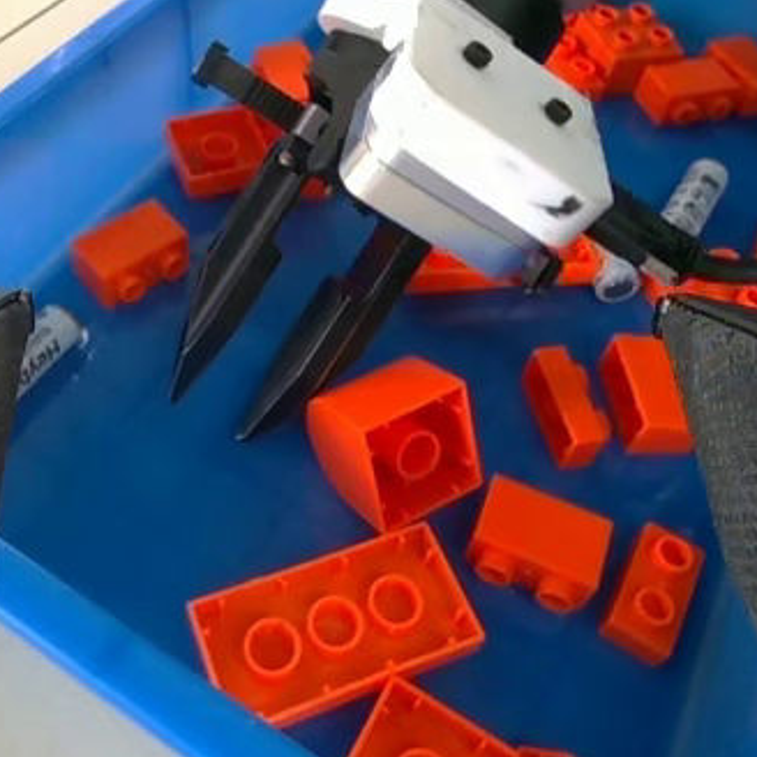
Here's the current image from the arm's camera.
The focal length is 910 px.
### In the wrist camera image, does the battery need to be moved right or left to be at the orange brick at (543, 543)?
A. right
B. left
B

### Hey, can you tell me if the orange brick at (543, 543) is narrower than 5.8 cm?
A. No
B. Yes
B

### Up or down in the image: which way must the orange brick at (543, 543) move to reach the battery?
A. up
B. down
A

